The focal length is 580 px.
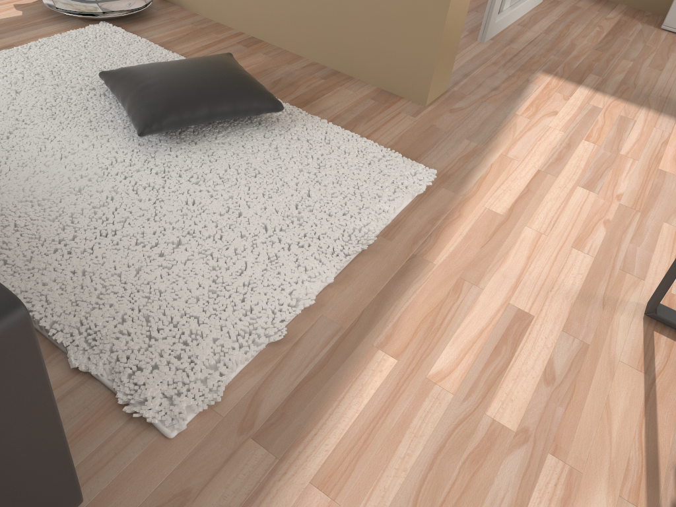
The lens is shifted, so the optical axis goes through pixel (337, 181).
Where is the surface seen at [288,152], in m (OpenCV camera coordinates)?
(-0.20, -0.11, 2.29)

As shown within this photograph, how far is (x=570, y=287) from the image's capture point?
1.91m

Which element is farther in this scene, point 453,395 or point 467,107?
point 467,107

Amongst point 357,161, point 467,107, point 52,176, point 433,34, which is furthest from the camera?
point 467,107

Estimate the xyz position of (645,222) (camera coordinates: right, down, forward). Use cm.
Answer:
(120, 16, 226)

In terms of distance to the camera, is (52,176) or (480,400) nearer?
(480,400)

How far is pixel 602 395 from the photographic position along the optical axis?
158cm

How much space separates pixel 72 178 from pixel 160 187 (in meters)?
0.30

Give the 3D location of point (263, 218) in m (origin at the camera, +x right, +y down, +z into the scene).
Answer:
(-0.25, 0.12, 1.95)

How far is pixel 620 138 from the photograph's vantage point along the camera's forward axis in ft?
9.17

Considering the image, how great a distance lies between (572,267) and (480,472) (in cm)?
88

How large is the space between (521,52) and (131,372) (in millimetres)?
2939

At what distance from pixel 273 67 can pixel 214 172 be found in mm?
1007

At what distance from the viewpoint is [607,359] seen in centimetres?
169

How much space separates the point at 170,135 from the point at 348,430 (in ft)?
4.47

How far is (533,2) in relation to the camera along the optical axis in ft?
13.8

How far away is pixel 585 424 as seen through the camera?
151 centimetres

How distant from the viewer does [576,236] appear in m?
2.14

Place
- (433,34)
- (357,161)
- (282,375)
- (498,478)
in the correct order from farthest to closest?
(433,34) > (357,161) > (282,375) > (498,478)

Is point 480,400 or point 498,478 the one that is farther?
point 480,400

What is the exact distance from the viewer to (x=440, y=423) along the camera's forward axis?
4.78 feet

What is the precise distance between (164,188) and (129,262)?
39 centimetres

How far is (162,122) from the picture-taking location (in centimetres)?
214
